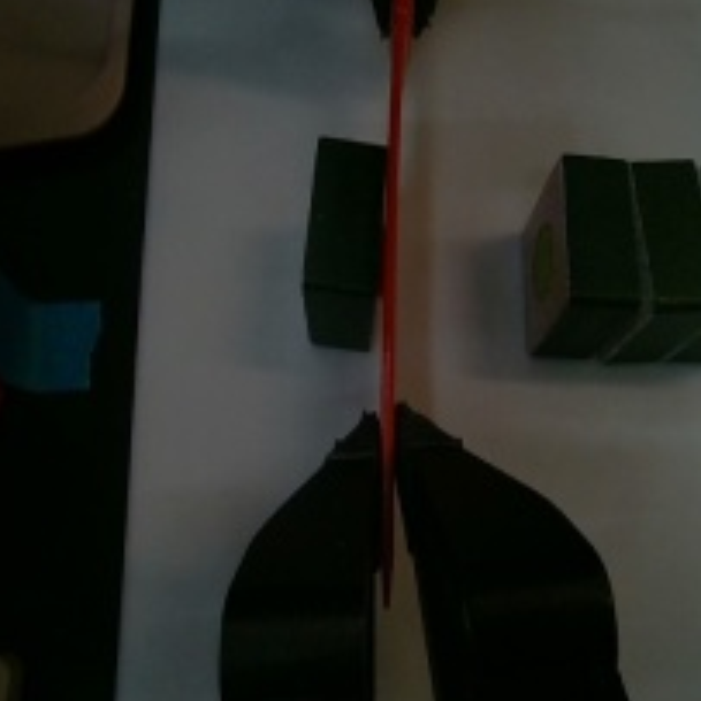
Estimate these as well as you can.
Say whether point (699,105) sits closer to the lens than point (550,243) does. No
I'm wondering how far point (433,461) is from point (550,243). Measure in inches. About 2.1 inches
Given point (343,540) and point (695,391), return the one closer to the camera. Point (343,540)
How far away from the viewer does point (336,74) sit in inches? About 6.6 inches
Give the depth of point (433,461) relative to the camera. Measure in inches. About 4.2 inches
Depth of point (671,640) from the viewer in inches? About 4.8 inches
